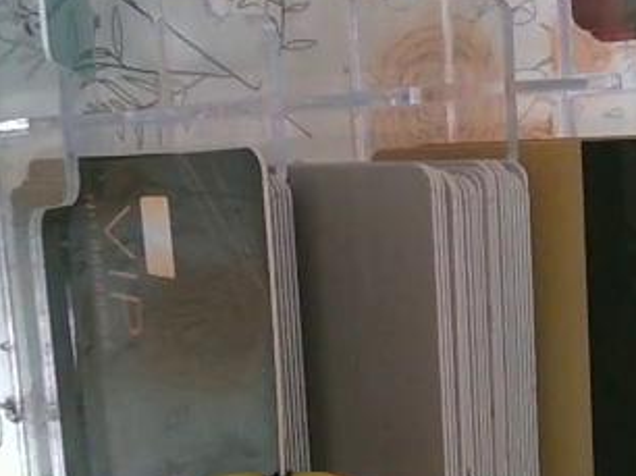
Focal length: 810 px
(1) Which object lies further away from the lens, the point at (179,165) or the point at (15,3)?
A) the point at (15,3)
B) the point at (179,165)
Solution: A
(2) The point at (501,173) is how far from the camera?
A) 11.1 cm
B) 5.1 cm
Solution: A
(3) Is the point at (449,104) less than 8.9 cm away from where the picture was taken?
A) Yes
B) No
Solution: B
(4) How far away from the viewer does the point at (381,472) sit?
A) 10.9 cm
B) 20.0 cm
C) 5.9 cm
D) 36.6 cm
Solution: A
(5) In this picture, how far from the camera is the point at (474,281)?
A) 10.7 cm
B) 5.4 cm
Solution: A
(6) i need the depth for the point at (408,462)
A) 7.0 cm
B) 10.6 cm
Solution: B
